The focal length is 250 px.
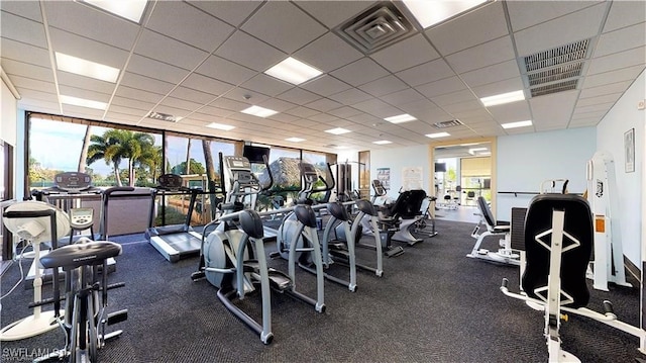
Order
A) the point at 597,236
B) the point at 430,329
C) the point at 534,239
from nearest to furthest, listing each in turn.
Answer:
the point at 534,239, the point at 430,329, the point at 597,236

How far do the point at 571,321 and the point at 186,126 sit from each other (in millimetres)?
7569

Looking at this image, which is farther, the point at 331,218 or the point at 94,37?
the point at 331,218

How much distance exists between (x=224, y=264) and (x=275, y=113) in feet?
11.1

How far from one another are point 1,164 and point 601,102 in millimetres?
9439

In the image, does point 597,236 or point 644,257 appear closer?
point 644,257

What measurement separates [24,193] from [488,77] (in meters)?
8.43

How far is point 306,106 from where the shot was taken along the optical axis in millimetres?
4727

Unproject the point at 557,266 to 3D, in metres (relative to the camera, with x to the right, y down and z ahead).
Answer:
(1.50, 0.54, 1.58)

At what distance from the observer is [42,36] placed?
7.98 ft

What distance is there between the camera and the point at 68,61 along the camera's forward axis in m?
2.96

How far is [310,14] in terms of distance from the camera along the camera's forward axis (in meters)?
2.14

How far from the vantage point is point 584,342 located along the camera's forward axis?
1973 mm

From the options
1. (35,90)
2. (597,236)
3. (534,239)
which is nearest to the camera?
(534,239)

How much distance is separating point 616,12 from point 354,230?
3183 millimetres

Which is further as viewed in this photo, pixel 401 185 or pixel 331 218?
pixel 401 185

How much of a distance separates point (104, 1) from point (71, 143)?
5275 mm

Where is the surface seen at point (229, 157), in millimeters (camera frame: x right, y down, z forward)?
(-1247, -324, 3311)

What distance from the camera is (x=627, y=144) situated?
12.1 feet

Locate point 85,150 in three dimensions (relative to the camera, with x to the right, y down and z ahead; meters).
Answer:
(-5.52, -0.73, 5.75)

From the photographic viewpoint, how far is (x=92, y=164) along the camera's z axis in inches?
230

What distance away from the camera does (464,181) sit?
46.2 ft

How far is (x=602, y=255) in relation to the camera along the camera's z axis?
295 cm
